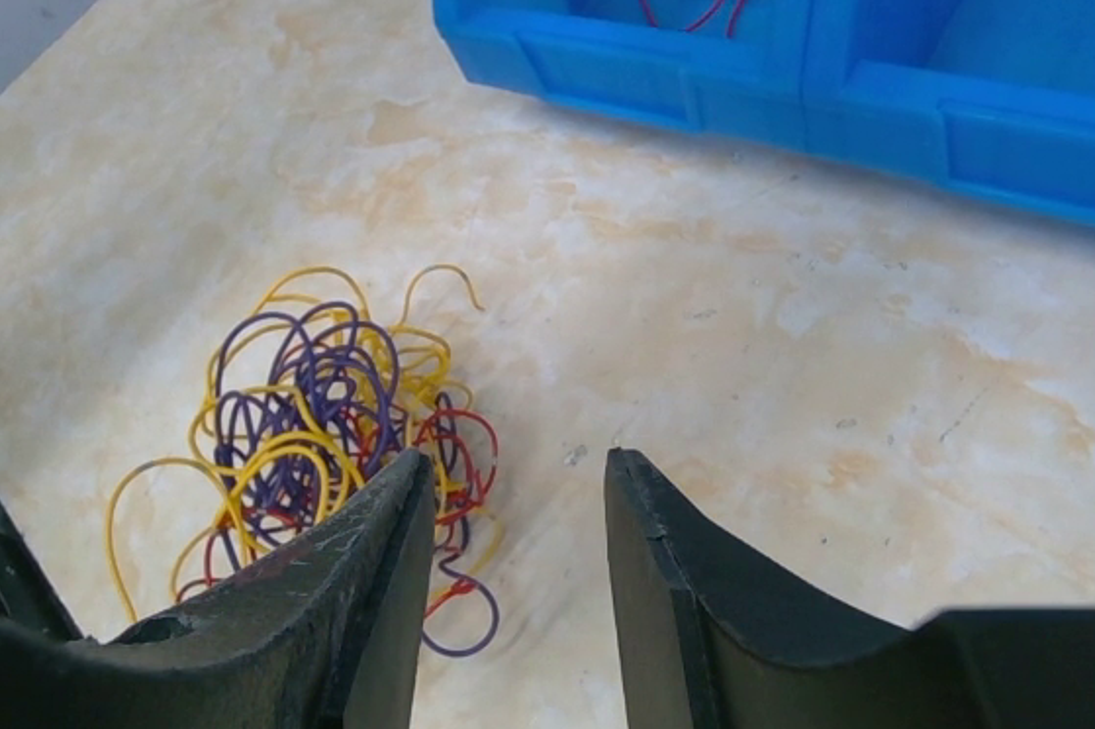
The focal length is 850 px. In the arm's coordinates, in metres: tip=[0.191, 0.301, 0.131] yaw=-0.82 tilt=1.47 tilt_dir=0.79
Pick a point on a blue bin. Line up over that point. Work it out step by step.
Blue bin: pixel (1072, 42)
Where the gripper would land: (673, 637)
Error right in the picture ~ 0.158 m
Error up in the picture ~ 0.181 m
Picture right, in the arm's axes = (cos(yaw), sin(yaw)) = (cos(-0.82), sin(-0.82)) = (0.682, -0.731)
Picture up, in the arm's axes = (-sin(yaw), cos(yaw)) = (0.731, 0.682)
Move = error right * picture right + error up * picture up = 0.158 * (0.682, -0.731) + 0.181 * (0.731, 0.682) = (0.240, 0.008) m
Goal = tip + move = (0.191, 0.301) + (0.240, 0.008) = (0.431, 0.309) m
Distance to move = sqrt(0.240**2 + 0.008**2) = 0.240 m
Lined up before moving (within 0.02 m)? 0.240 >= 0.02, so no
